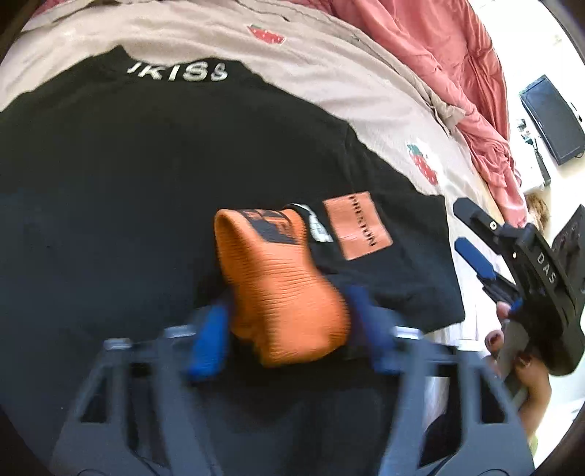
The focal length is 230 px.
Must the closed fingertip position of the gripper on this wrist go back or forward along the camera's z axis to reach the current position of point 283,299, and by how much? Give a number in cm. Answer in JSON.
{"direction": "back", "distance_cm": 4.5}

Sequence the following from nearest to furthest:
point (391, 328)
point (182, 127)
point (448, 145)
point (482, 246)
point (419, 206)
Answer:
point (391, 328) < point (182, 127) < point (419, 206) < point (482, 246) < point (448, 145)

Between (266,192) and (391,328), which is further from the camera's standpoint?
(266,192)

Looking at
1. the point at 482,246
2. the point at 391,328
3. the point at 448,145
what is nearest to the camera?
the point at 391,328

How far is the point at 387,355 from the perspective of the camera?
0.060 meters

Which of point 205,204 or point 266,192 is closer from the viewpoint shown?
point 205,204

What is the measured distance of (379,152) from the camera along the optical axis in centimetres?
23.4

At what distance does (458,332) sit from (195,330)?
290 millimetres

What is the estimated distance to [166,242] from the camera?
10.5cm

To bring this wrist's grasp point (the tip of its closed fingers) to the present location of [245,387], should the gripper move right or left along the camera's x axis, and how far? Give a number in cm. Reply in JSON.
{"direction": "left", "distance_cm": 2.5}

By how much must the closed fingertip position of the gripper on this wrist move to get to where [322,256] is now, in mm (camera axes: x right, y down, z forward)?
(19, -21, 9)

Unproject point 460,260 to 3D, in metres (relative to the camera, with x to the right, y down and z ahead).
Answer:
(0.237, 0.038, 0.251)

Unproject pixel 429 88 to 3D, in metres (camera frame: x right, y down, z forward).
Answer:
(0.344, -0.365, 0.399)

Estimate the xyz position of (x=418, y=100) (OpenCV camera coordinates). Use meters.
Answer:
(0.294, -0.310, 0.397)

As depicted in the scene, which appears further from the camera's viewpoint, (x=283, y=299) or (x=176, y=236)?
(x=176, y=236)

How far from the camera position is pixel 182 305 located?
9.9cm

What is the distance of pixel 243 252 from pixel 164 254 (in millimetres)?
47

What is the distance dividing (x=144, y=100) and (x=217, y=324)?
0.523 ft

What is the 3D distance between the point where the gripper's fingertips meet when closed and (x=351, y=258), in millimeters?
48

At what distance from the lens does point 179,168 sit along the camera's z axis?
0.392ft

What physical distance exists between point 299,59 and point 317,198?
0.212 metres

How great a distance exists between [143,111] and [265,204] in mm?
113

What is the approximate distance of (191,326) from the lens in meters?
0.073

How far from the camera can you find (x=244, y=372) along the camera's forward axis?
0.101 metres

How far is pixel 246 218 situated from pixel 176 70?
6.30 inches

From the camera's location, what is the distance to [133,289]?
89mm

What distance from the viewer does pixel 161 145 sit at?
4.61 inches
